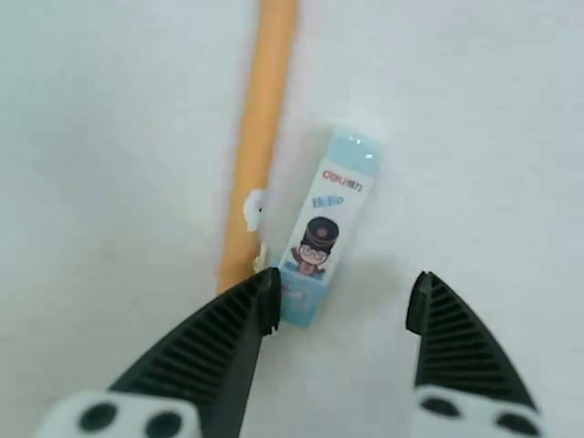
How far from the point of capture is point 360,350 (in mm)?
156

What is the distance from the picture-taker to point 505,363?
0.287 ft

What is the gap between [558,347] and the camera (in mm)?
152

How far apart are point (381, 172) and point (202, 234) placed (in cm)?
6.8

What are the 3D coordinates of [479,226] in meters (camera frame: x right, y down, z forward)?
(0.061, 0.003, 0.141)

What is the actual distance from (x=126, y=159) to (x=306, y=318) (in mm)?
85

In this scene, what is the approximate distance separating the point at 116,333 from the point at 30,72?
3.85 inches

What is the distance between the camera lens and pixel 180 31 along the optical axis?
0.132 meters

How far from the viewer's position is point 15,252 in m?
0.155

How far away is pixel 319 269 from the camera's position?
0.474 feet

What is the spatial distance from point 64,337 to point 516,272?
0.170m

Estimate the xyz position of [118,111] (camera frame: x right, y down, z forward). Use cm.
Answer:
(-6.2, -3.7, 14.1)

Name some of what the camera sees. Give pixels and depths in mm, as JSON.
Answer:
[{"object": "small eraser", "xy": [326, 237], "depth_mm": 141}]

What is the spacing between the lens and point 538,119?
0.133m

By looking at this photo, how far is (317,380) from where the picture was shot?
0.161 metres
